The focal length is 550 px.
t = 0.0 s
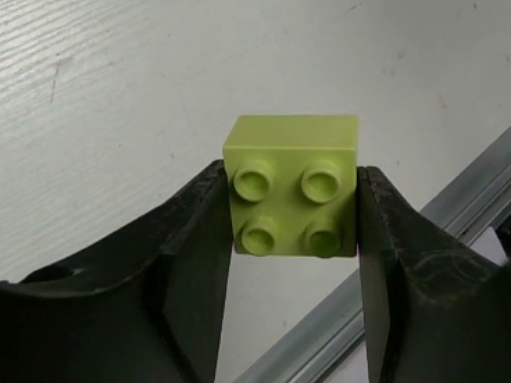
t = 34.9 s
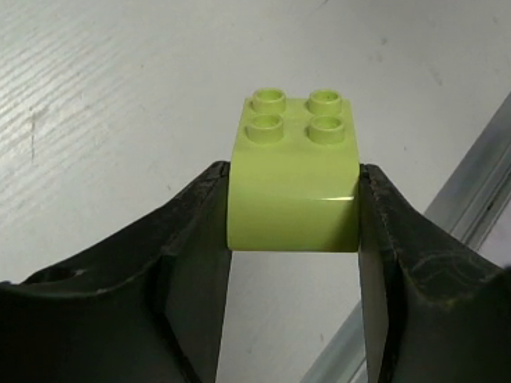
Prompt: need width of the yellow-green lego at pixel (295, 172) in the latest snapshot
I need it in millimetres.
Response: 32 mm

